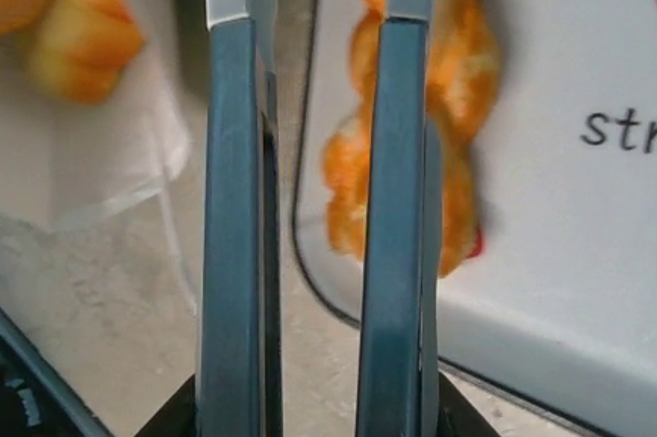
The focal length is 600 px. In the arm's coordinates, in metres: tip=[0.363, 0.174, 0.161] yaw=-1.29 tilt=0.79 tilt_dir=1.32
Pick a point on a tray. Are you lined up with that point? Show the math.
Tray: at (612, 278)
Spot straight below the gripper: (603, 254)
Gap right in the image ~ 0.004 m
Gap up in the image ~ -0.008 m
Image right, in the arm's axes = (cos(yaw), sin(yaw)) = (cos(-1.29), sin(-1.29)) = (0.277, -0.961)
Image up, in the arm's axes = (-sin(yaw), cos(yaw)) = (0.961, 0.277)
Move = gap right * image right + gap up * image up = 0.004 * (0.277, -0.961) + (-0.008) * (0.961, 0.277) = (-0.007, -0.006) m
New position = tip + move = (0.363, 0.174) + (-0.007, -0.006) = (0.356, 0.168) m
Distance to move = sqrt((-0.007)**2 + (-0.006)**2) = 0.009 m
Lined up (within 0.02 m)? 0.009 < 0.02, so yes
